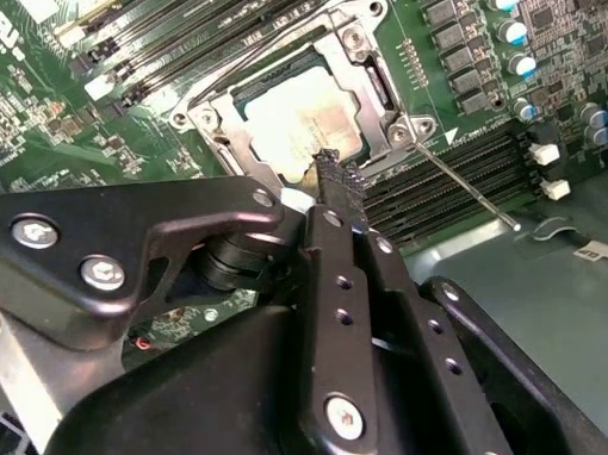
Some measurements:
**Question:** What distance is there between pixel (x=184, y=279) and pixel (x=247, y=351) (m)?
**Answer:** About 0.036 m.

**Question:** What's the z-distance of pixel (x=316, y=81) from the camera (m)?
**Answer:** About 0.192 m.

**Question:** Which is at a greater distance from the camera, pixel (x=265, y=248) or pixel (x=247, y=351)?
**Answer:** Pixel (x=265, y=248).

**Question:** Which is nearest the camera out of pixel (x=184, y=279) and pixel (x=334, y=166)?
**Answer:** Pixel (x=184, y=279).

